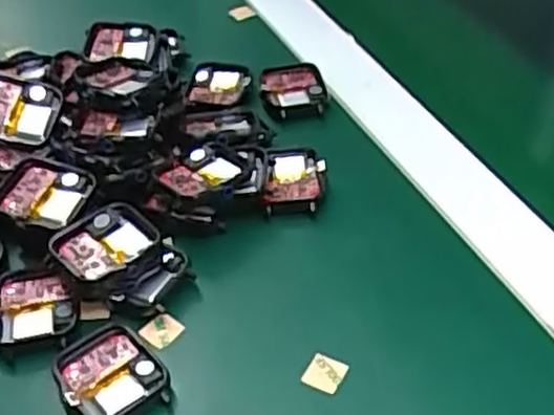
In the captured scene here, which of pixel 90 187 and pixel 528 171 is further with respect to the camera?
pixel 528 171

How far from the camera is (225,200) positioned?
14.70 inches

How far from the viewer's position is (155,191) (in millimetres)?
377

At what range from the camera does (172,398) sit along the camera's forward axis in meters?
0.312

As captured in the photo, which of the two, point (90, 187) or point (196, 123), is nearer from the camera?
point (90, 187)

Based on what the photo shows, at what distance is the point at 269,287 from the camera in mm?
355

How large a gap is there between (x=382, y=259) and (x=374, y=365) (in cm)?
5.3

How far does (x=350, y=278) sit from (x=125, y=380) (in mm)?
108

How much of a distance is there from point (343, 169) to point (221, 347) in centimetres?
12.4

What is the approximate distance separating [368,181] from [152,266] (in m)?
0.123

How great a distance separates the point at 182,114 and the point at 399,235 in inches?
5.63

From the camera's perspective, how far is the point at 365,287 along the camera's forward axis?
1.112ft

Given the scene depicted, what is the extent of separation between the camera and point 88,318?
34.5cm

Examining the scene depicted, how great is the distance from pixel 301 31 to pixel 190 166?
52.4cm

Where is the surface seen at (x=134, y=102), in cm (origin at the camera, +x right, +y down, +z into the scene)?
(-7.4, -5.5, 39.5)

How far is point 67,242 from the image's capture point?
34.5 centimetres

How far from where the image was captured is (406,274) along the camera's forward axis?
34.3cm

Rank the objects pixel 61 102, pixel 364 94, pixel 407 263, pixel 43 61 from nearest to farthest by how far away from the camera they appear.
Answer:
1. pixel 407 263
2. pixel 61 102
3. pixel 43 61
4. pixel 364 94

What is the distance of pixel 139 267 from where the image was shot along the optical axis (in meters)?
0.333

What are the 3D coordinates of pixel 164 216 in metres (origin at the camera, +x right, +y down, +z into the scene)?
(-0.055, 0.004, 0.373)

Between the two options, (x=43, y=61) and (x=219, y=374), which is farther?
(x=43, y=61)

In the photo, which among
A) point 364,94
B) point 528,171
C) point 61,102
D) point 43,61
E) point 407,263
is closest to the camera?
point 407,263

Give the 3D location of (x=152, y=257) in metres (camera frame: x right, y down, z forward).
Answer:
(-0.056, 0.022, 0.341)
